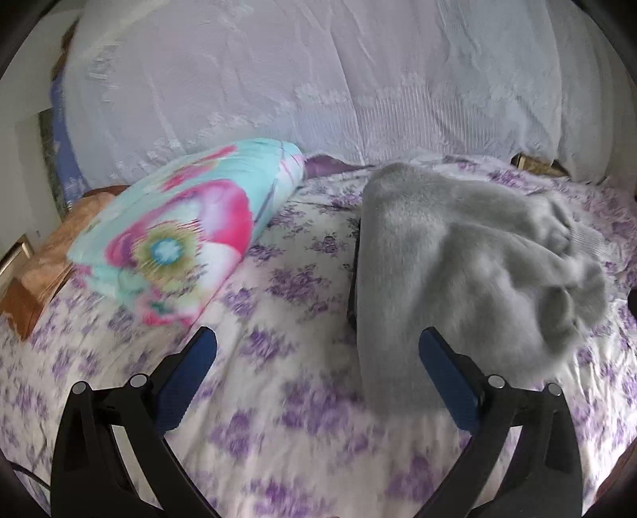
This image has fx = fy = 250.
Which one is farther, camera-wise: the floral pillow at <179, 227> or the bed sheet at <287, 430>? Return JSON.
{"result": "floral pillow"}

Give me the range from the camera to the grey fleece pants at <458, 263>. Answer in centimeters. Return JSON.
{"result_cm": 15.6}

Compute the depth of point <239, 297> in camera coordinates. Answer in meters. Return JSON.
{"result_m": 0.290}

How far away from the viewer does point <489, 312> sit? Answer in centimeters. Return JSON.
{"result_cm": 13.6}

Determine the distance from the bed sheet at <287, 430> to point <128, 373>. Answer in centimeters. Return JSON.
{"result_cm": 20.5}

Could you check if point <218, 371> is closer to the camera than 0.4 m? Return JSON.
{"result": true}

